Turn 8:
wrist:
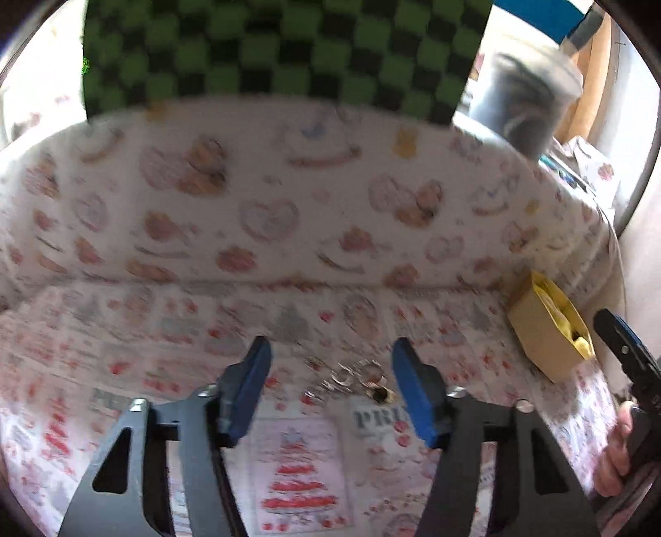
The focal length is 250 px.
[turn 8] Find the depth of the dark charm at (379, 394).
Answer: about 15.2 centimeters
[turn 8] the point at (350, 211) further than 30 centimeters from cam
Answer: no
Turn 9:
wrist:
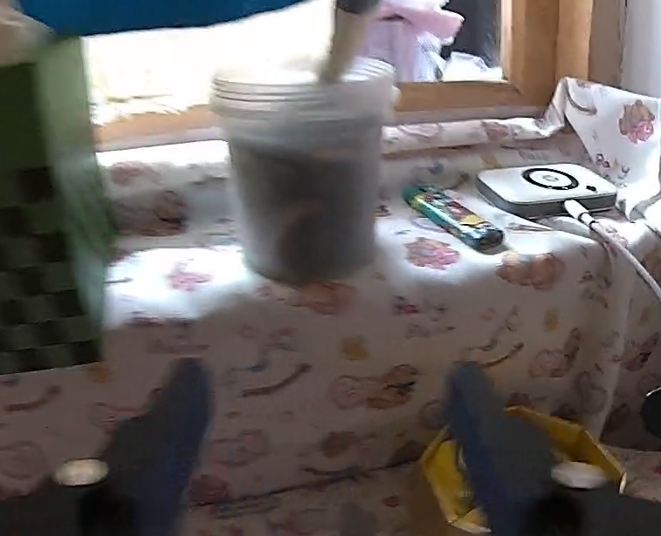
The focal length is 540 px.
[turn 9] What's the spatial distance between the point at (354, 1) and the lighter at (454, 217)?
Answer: about 15.1 centimeters
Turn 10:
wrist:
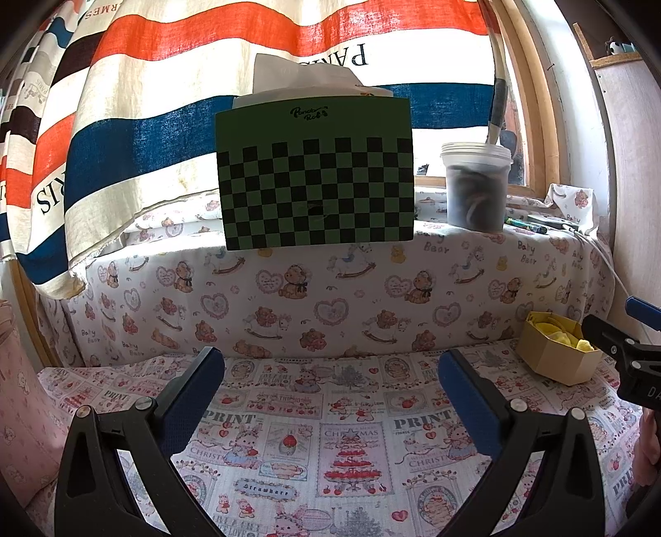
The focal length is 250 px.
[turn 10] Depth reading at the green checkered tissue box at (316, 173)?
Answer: about 20.2 centimeters
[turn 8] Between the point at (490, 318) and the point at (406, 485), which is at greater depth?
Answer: the point at (490, 318)
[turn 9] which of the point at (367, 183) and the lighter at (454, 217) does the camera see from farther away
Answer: the lighter at (454, 217)
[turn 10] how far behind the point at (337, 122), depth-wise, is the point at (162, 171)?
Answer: about 3.3 centimeters
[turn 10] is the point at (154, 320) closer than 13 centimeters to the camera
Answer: no
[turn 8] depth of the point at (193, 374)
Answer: about 13.4 centimeters
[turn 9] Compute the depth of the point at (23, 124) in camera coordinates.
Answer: about 16.4 centimeters
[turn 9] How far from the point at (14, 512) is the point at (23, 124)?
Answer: about 14.5 centimeters
